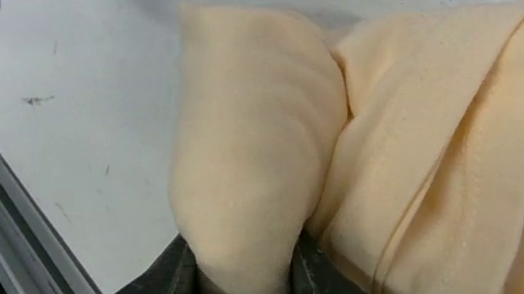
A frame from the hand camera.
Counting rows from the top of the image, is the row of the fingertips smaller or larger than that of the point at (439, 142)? Larger
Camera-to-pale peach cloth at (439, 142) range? Approximately 11.7 cm
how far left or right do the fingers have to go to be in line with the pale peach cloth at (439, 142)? Right: 4.4 cm
